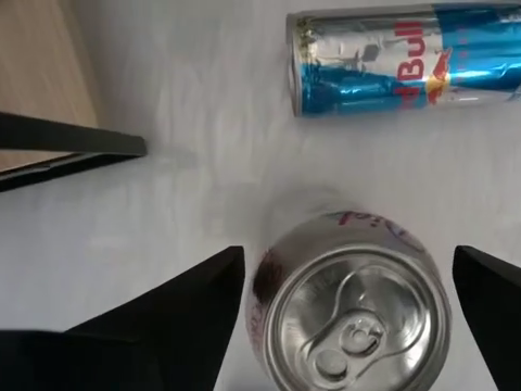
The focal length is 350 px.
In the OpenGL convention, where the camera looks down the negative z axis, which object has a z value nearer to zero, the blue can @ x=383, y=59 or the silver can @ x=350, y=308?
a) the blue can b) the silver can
b) the silver can
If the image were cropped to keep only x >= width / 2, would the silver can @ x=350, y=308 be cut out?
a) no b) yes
a) no
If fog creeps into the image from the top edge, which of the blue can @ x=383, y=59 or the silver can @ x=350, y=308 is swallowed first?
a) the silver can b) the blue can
b) the blue can
